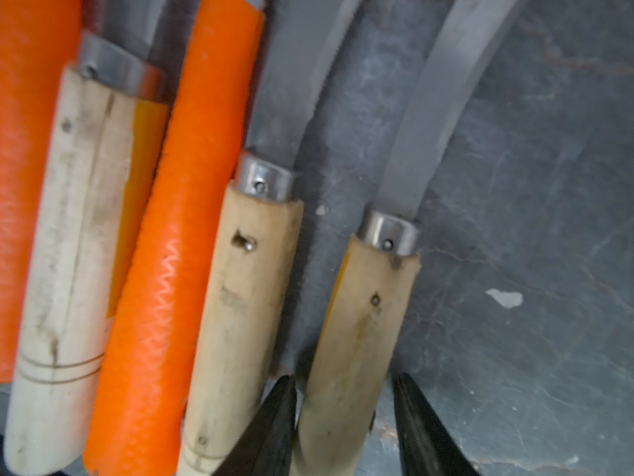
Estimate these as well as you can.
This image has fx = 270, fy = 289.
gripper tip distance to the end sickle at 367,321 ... 0.042 m
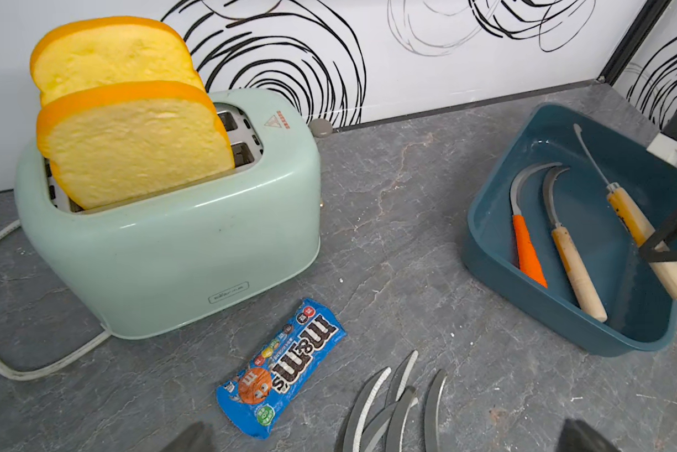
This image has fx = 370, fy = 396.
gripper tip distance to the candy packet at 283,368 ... 0.295 m
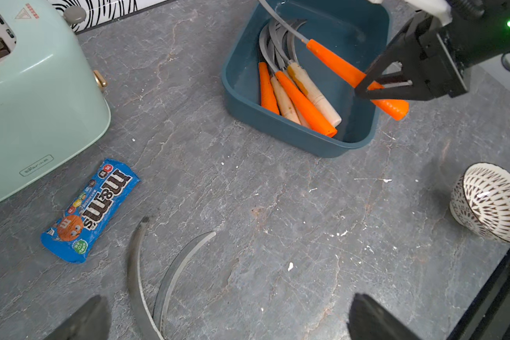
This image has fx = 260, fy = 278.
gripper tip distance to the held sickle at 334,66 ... 0.318 m
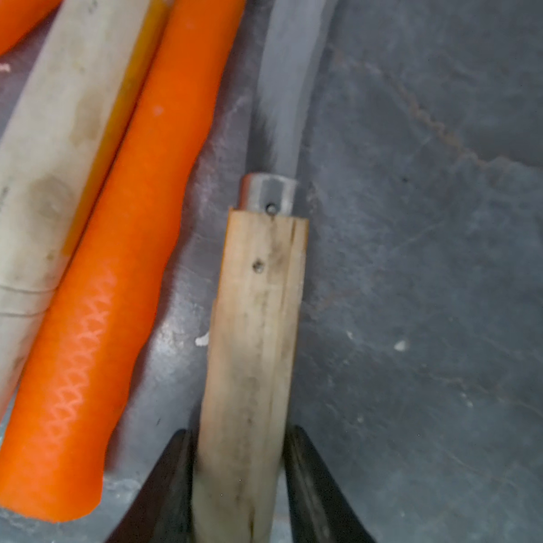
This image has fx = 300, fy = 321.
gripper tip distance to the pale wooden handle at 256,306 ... 0.048 m
